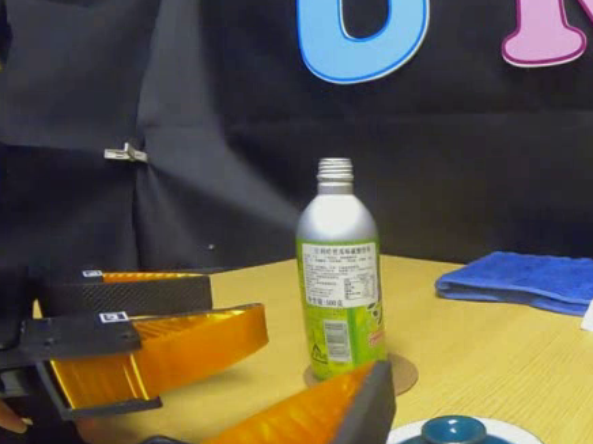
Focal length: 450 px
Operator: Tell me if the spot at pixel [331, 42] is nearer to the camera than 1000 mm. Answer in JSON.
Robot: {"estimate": true}
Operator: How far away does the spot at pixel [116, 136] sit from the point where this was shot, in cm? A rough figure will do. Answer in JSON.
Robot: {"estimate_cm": 103}
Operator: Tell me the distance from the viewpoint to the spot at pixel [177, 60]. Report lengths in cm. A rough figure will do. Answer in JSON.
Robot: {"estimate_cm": 103}
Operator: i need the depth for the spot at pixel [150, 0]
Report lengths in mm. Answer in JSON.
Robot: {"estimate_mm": 1017}
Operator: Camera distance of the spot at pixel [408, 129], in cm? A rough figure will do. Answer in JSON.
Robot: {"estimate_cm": 69}
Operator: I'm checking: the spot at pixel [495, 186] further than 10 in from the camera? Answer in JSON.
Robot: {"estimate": true}
